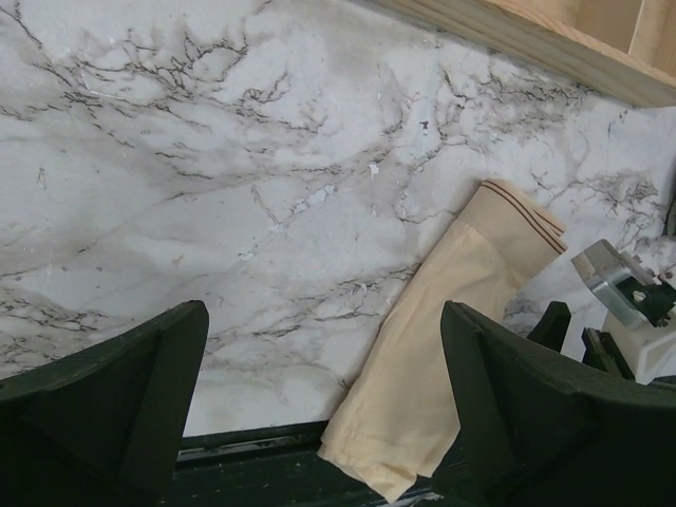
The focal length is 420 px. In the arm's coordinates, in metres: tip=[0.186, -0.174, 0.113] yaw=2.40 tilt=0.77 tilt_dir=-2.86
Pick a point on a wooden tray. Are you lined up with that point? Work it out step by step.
Wooden tray: at (614, 44)
Spot straight below the gripper: (248, 253)
Offset right in the image ≈ 0.241 m
Offset up in the image ≈ 0.129 m
Image right, in the arm's axes = (cos(yaw), sin(yaw)) = (cos(2.40), sin(2.40)) = (-0.737, 0.675)
Image up, in the arm's axes = (-sin(yaw), cos(yaw)) = (-0.675, -0.737)
Move = offset right × image right + offset up × image up = 0.241 × (-0.737, 0.675) + 0.129 × (-0.675, -0.737) = (-0.265, 0.068) m
Goal = tip + move = (0.186, -0.174) + (-0.265, 0.068) = (-0.079, -0.106) m
Distance to move = √((-0.265)² + 0.068²) = 0.274 m
Lined up (within 0.02 m)? 0.274 ≥ 0.02, so no
